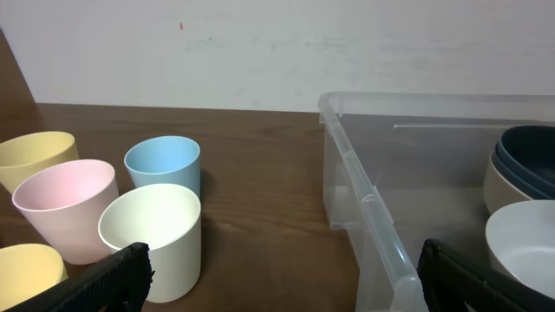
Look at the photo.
With the camera held level facing north, which way from centre lies the container at (373, 209), west or east?
East.
Is the dark bowl at (531, 152) closer to the right or left edge of the photo?
Right.
Want the container at (373, 209) farther from the image centre? Push it from which side, right or left?
Left.
